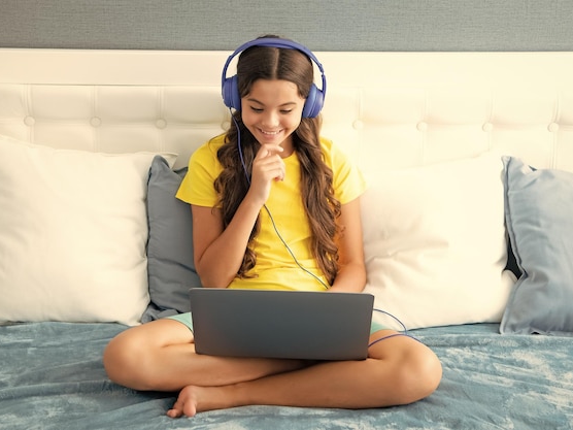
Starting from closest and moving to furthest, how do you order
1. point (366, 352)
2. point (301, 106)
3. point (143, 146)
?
1. point (366, 352)
2. point (301, 106)
3. point (143, 146)

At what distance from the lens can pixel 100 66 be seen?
2016 mm

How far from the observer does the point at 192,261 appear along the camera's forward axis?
186cm

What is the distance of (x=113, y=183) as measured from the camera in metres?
1.87

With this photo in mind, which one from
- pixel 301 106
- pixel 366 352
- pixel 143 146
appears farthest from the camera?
pixel 143 146

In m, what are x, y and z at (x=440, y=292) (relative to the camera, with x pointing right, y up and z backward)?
(0.38, -0.19, -1.79)

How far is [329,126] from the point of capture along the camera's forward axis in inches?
79.5

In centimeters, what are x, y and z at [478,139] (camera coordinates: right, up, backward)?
(54, 21, -206)

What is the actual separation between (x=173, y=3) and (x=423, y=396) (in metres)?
1.28

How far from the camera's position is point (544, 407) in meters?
1.38

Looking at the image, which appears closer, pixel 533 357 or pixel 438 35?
pixel 533 357

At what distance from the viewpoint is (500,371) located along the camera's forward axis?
1541mm

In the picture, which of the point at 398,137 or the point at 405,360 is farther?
the point at 398,137

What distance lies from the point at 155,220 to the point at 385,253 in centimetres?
60

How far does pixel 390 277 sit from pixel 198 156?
57 cm

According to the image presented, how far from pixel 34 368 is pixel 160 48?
3.20 feet

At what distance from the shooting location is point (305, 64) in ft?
5.43

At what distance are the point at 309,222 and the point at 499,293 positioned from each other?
0.52 metres

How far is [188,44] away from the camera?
2.07 m

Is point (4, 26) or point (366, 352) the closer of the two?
point (366, 352)

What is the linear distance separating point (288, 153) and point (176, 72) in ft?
1.45

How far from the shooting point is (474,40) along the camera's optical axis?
2111 mm

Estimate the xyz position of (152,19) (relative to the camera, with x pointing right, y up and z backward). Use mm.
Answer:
(-380, 554, -2056)
